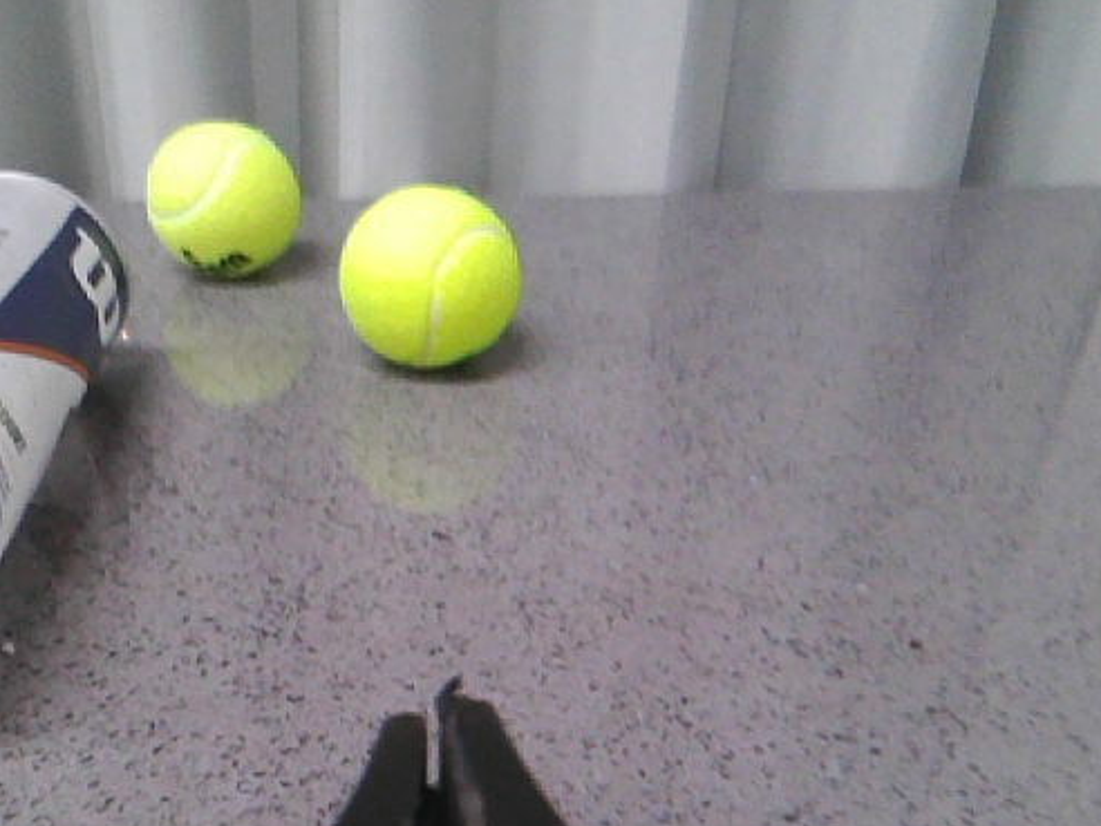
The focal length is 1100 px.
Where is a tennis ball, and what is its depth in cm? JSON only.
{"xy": [227, 200], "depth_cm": 48.4}
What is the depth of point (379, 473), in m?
0.355
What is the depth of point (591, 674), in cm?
27.1
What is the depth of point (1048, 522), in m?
0.336
